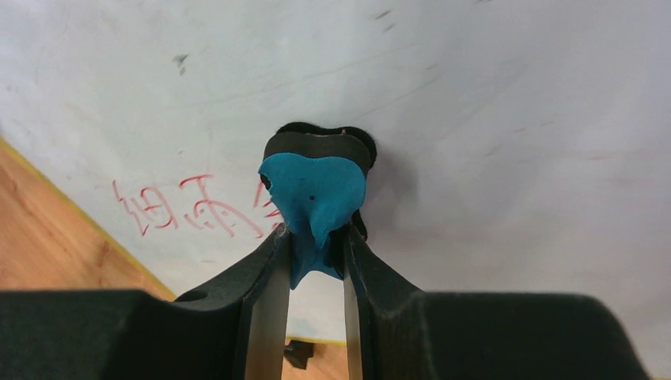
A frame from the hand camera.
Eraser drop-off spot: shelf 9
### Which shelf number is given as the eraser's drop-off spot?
Shelf 9

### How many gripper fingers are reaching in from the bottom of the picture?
Two

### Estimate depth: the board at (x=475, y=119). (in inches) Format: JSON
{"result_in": 4.1}

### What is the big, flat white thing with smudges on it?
A whiteboard

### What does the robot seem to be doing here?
It seems to be wiping red writing off a whiteboard with an eraser.

